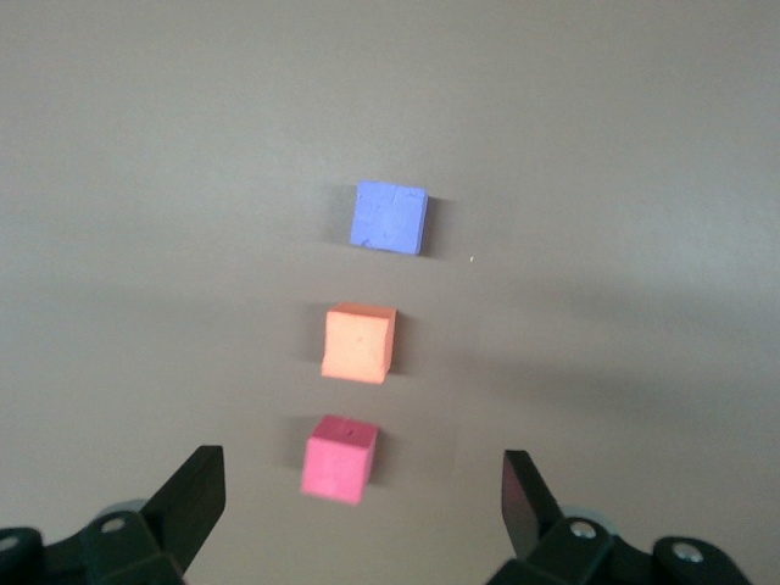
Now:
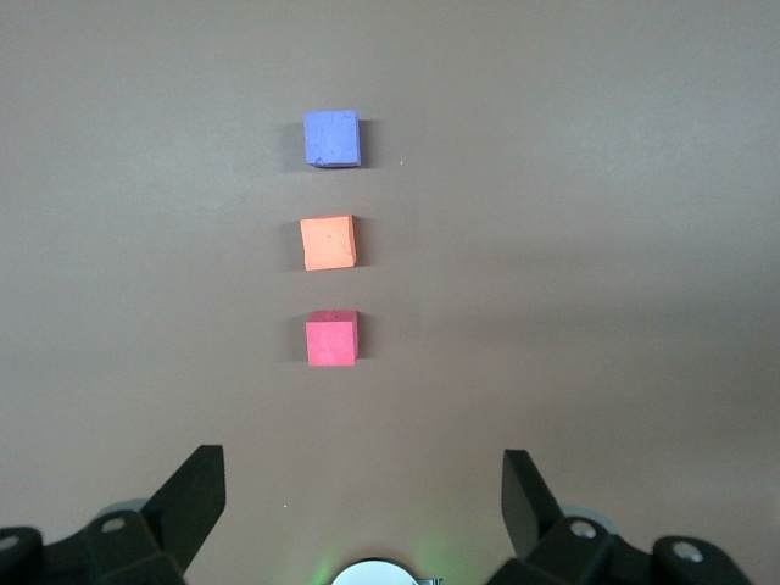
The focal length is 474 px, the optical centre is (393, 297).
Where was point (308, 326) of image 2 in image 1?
[311, 443]
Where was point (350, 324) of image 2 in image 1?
[364, 452]
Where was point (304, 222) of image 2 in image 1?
[331, 314]
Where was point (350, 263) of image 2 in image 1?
[379, 377]
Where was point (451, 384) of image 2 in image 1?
[479, 543]
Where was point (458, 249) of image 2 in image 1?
[523, 379]
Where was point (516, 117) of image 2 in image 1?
[633, 229]
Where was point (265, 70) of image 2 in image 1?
[326, 116]
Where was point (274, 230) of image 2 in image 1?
[298, 309]
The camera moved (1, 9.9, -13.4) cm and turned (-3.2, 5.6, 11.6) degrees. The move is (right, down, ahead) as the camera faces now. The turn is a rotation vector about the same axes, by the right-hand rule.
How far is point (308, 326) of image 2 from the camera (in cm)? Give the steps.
In image 1: (311, 443)
Lens distortion: small
Without the rotation = (311, 443) rotated by (3.2, -5.6, -11.6) degrees = (293, 435)
Shift in y = 435 - 326 = 109 px
Pixels from centre = 435 - 297 = 138 px
Depth = (focal length × move down - pixels from centre × move ahead) / shift = (474 × 9.9 - 138 × (-13.4)) / 109 = (4692.6 - (-1849.2)) / 109 = 6541.8 / 109 = 60.0 cm
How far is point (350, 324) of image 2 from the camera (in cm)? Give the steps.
In image 1: (364, 452)
Lens distortion: small
Without the rotation = (364, 452) rotated by (3.2, -5.6, -11.6) degrees = (347, 432)
Shift in y = 432 - 324 = 108 px
Pixels from centre = 432 - 297 = 135 px
Depth = (focal length × move down - pixels from centre × move ahead) / shift = (474 × 9.9 - 135 × (-13.4)) / 108 = (4692.6 - (-1809)) / 108 = 6501.6 / 108 = 60.2 cm
